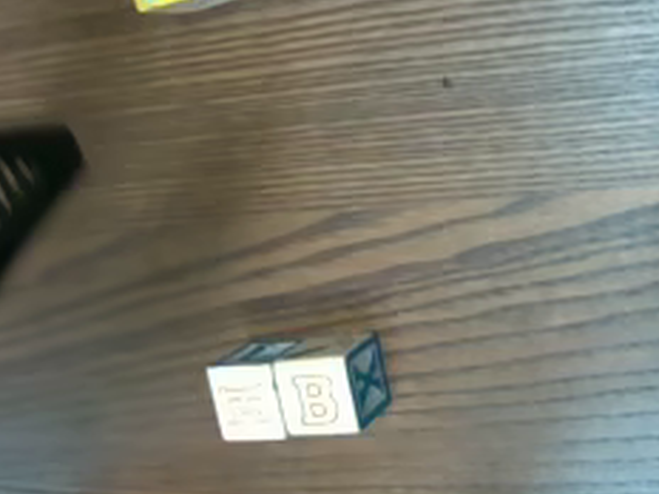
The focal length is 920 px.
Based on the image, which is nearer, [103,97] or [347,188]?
[347,188]

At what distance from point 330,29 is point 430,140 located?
0.055 meters

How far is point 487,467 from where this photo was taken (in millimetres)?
348

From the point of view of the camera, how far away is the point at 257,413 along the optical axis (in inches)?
13.98

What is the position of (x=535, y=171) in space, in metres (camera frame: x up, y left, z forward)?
(0.026, -0.072, 0.314)

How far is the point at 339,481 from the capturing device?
0.381 m

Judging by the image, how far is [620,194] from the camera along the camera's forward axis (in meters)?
0.302

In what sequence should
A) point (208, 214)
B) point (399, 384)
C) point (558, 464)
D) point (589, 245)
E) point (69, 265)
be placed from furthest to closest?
point (69, 265)
point (208, 214)
point (399, 384)
point (558, 464)
point (589, 245)

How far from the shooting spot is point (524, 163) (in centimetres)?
31.6

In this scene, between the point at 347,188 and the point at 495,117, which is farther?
the point at 347,188

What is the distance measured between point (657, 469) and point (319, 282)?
14.5 cm

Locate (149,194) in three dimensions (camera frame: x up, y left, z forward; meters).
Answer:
(0.022, 0.073, 0.394)

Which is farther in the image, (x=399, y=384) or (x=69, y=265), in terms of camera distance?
(x=69, y=265)

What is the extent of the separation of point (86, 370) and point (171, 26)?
162 millimetres

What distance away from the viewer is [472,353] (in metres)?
0.341

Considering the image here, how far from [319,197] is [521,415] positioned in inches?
4.42

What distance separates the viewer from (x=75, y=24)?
0.392m

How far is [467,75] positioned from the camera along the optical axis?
1.045 feet

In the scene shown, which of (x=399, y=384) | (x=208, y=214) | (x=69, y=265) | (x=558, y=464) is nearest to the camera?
(x=558, y=464)

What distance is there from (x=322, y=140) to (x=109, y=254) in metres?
0.118

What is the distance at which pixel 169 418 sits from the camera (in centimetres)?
41.6

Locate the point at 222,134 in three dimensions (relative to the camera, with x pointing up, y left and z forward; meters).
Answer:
(0.044, 0.041, 0.371)

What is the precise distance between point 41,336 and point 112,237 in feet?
0.224
